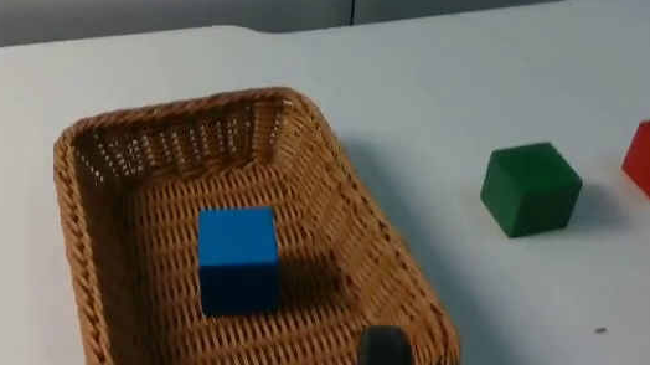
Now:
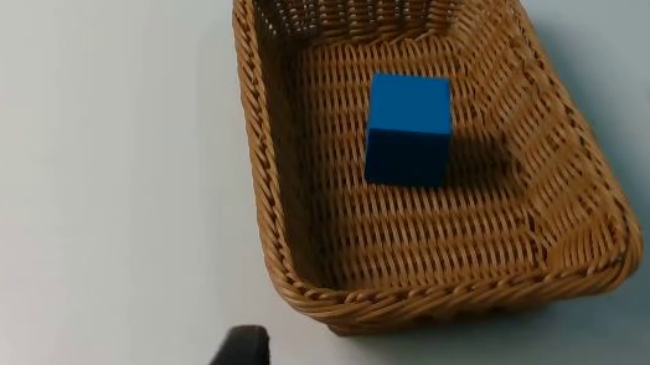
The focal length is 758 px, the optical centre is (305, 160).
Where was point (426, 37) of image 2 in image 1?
[252, 166]
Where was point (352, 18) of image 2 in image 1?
[180, 155]
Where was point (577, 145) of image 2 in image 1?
[393, 258]
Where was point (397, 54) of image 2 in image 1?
[226, 185]
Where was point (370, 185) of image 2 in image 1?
[210, 319]
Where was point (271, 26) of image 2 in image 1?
[97, 173]
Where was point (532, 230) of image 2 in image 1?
hidden
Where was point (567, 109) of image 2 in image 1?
[381, 225]
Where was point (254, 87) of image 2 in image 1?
[79, 240]
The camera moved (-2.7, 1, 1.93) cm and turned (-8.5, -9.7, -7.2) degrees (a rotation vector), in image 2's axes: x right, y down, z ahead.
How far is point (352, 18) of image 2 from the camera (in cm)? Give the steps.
In image 1: (180, 155)
Lens distortion: small
Corrected for the turn = (180, 155) rotated by (8.5, 9.7, 7.2) degrees = (317, 35)
Shift in x = 317 - 352 = -35 px
Pixels from centre = 317 - 305 = 12 px
Depth = (focal length · move right - pixels from centre · move ahead) / shift = (758 · (-2.7) - 12 · 1.93) / (-35) = (-2046.6 - 23.16) / (-35) = -2069.76 / (-35) = 59.1 cm
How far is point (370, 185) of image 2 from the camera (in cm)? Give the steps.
In image 1: (210, 319)
Lens distortion: small
Corrected for the turn = (210, 319) rotated by (8.5, 9.7, 7.2) degrees = (328, 199)
Shift in x = 328 - 370 = -42 px
Pixels from centre = 328 - 305 = 23 px
Depth = (focal length · move right - pixels from centre · move ahead) / shift = (758 · (-2.7) - 23 · 1.93) / (-42) = (-2046.6 - 44.39) / (-42) = -2090.99 / (-42) = 49.8 cm
